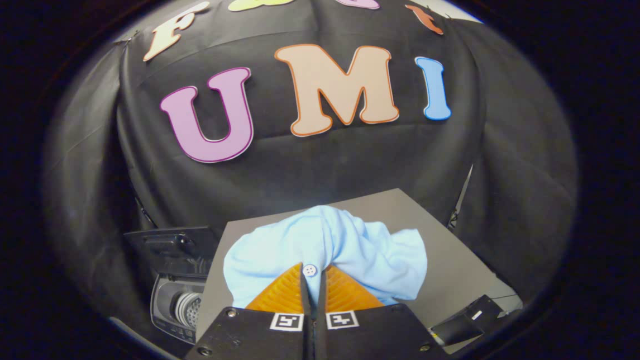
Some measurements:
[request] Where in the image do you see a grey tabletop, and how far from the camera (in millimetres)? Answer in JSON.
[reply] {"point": [445, 261], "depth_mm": 184}
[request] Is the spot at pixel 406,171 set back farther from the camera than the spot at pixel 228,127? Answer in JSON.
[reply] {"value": true}
